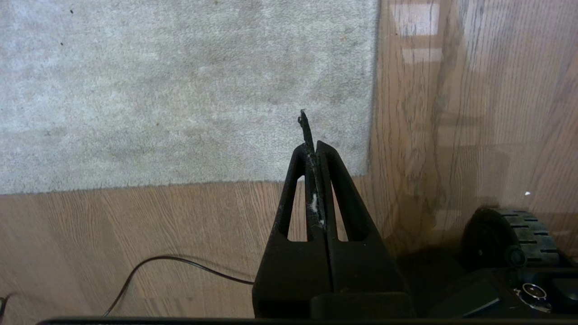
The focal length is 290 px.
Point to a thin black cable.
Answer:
(170, 257)

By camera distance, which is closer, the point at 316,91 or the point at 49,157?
the point at 316,91

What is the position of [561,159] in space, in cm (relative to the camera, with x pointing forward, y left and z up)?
(47.6, -45.3, 1.1)

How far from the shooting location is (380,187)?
19.96 inches

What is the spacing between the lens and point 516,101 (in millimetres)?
439

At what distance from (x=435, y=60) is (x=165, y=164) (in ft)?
1.48

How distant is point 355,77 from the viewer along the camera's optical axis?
0.42m

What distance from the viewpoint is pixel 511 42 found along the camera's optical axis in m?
0.40

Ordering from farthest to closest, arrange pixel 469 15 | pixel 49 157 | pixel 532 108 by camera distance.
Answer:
pixel 49 157, pixel 532 108, pixel 469 15

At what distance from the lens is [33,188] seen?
532 millimetres

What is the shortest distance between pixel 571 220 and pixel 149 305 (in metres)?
0.87

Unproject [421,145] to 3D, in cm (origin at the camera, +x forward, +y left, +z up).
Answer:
(47.3, -21.7, 3.3)

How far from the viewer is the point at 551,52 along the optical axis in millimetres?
408

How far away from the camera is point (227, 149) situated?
0.47 m

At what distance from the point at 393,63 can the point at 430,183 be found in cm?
21.5

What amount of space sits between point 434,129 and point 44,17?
595 millimetres

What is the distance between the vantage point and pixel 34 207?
552 millimetres

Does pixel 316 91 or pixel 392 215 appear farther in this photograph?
pixel 392 215
